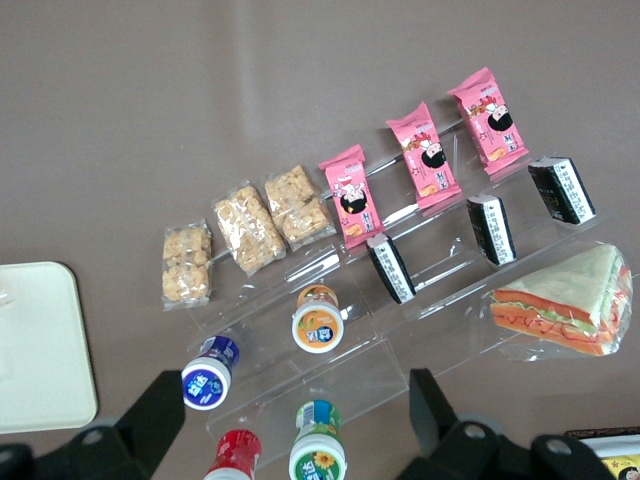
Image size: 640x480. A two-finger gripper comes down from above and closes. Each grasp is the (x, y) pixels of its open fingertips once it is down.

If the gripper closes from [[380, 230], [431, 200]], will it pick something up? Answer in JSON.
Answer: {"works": false, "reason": "finger_hits_object"}

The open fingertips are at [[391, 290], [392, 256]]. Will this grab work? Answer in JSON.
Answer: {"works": false, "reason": "too_narrow"}

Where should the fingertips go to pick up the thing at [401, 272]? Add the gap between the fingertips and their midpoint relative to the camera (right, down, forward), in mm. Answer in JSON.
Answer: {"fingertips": [[369, 275], [408, 255]], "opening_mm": 52, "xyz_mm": [76, 29, 455]}

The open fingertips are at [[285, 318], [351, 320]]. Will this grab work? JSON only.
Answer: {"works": true}

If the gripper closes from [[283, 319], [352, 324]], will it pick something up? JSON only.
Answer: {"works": true}

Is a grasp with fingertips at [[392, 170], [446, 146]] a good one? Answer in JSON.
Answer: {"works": true}

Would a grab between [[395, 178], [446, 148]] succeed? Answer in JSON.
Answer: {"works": true}

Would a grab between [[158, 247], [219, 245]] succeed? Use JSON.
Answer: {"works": true}

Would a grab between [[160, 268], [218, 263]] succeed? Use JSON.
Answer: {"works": true}

